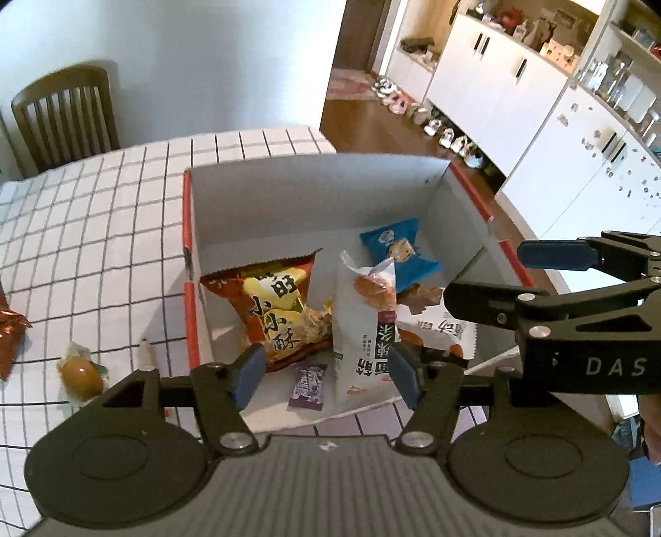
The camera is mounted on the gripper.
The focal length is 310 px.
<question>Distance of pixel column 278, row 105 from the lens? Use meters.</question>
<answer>roughly 1.039m</answer>
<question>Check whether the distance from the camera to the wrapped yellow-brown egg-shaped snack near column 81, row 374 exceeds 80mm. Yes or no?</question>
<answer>yes</answer>
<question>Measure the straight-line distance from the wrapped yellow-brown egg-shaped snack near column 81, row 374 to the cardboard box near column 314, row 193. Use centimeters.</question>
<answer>roughly 28.2cm</answer>
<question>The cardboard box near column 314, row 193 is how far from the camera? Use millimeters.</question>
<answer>roughly 303mm</answer>
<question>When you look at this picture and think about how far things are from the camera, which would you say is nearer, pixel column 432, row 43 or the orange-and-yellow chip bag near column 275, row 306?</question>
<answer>the orange-and-yellow chip bag near column 275, row 306</answer>
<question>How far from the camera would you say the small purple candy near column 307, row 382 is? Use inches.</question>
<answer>roughly 9.9in</answer>
